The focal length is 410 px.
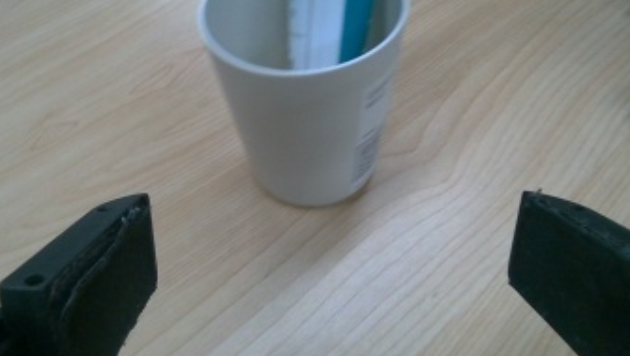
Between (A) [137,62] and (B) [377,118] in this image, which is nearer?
(B) [377,118]

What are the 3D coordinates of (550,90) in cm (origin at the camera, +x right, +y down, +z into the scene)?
(14.0, -5.2, 25.3)

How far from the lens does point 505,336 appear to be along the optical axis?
0.176 meters

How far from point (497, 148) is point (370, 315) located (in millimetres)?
119

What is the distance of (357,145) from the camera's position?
174mm

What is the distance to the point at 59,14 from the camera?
1.039ft

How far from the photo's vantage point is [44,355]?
0.187 ft

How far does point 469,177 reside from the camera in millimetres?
220

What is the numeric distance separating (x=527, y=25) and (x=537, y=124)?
0.089 metres

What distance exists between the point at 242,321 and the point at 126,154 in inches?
4.93

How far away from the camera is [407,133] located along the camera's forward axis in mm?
237

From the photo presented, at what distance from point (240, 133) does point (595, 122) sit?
19.9 cm

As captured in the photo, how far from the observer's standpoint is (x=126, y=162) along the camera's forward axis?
0.233m

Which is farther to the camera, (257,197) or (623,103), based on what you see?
(623,103)

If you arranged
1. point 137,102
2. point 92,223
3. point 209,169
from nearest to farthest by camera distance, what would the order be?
point 92,223 → point 209,169 → point 137,102

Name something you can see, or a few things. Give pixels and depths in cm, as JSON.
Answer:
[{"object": "blue-white packet", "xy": [332, 8], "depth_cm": 15.8}, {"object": "white cup", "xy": [310, 94], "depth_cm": 13.8}]

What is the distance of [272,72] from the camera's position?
0.130 m

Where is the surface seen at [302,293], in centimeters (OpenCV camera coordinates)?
(-0.6, 5.4, 18.7)
